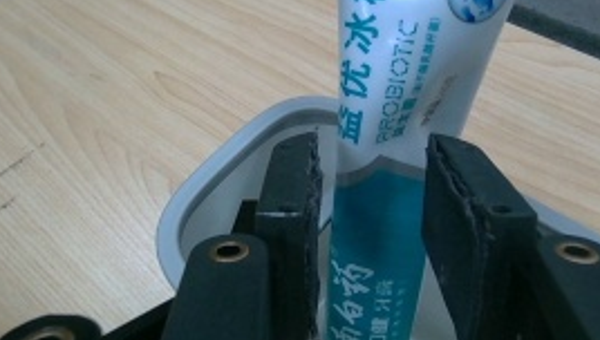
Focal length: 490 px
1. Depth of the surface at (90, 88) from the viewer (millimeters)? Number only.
323
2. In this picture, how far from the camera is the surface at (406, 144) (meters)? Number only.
0.092
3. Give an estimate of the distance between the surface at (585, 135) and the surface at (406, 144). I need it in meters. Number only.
0.243
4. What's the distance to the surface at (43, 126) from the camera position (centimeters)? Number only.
30.6
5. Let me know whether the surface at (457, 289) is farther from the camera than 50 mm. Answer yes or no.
yes
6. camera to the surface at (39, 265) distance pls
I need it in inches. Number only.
10.1
